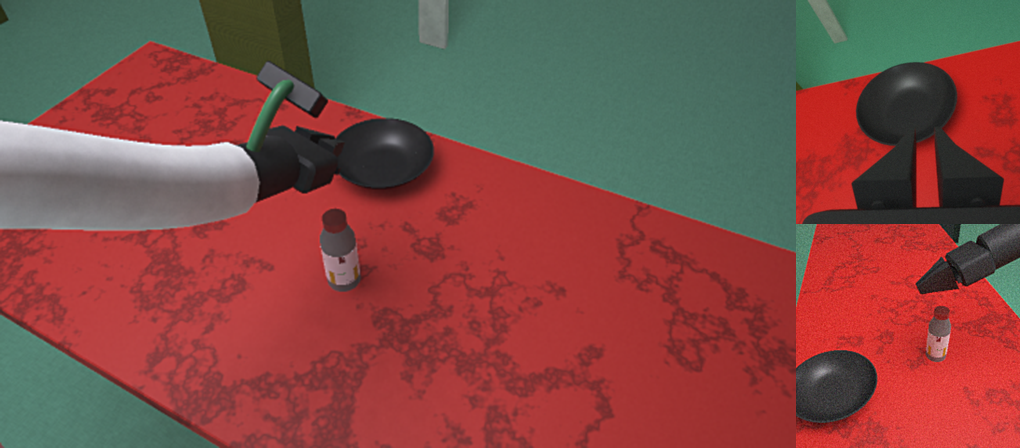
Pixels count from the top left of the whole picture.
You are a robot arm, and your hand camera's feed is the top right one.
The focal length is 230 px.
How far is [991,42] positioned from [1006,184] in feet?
5.518

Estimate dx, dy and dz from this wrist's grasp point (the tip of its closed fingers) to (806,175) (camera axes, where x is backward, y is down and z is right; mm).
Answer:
(-228, 84, -171)

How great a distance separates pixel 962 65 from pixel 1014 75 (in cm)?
9.1

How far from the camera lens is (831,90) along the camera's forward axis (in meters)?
0.468

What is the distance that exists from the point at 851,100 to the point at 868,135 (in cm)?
12.2

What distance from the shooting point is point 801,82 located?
203.4cm

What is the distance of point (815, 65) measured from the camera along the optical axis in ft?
6.985

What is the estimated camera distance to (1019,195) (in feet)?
0.909

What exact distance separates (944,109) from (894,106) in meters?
0.091

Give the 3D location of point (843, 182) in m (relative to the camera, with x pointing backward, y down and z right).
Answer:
(-0.347, 0.104, -0.096)

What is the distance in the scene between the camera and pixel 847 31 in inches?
91.54

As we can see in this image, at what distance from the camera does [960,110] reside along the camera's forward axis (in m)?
0.367

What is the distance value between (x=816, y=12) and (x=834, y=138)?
1940 mm

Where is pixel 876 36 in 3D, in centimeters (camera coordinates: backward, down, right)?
(-216.0, -70.1, -29.2)

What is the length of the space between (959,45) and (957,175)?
186.4 centimetres

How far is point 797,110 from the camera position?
0.459 m

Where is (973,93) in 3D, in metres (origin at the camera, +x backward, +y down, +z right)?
(-0.379, -0.030, 0.109)

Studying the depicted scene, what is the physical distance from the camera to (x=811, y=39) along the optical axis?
240.1 cm

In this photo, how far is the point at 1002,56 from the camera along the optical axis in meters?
0.410
